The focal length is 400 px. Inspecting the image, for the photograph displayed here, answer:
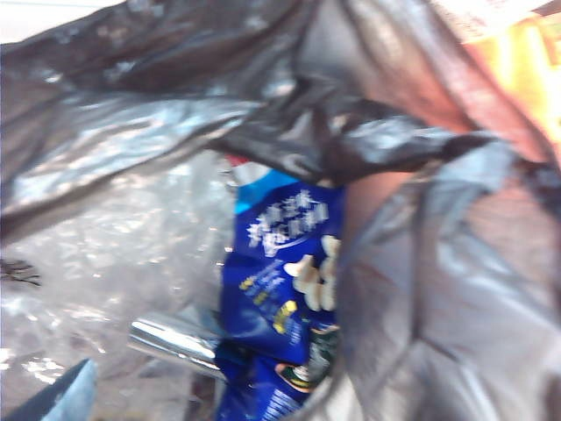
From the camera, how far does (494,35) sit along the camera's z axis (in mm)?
395

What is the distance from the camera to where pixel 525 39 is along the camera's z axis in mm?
391

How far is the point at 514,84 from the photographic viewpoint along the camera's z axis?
39.3 cm
